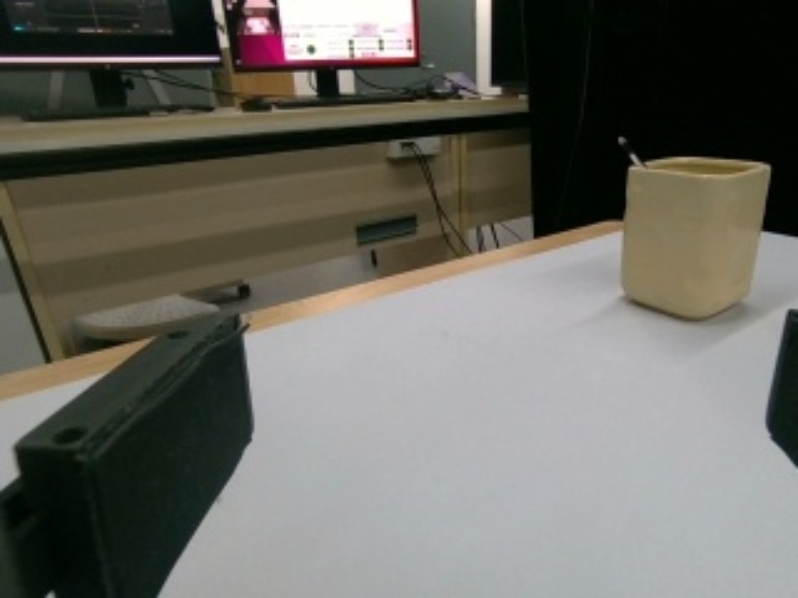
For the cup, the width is 3.9 inches.
